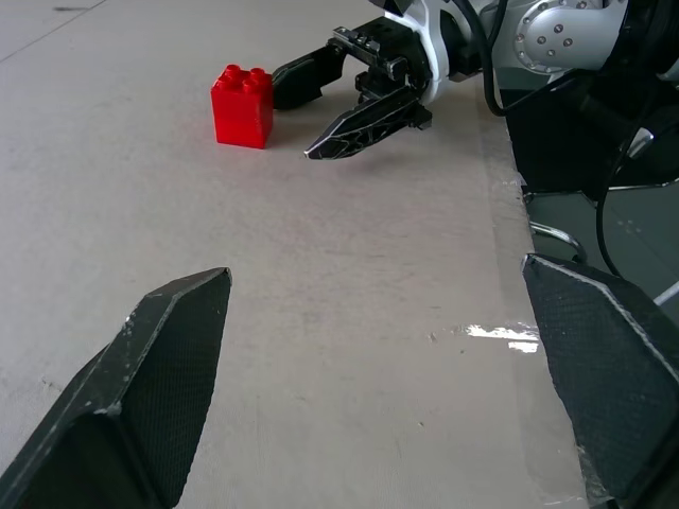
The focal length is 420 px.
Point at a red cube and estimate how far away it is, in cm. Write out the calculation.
Pixel: (241, 92)
Endpoints: (241, 70), (241, 145)
Apparent span = 145 - 70 = 75 px
Actual span: about 4.8 cm
Depth = focal length * actual span / apparent span = 420 * 4.8 / 75 = 26.9 cm
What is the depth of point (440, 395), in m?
0.176
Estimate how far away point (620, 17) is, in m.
0.261
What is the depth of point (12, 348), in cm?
17.6
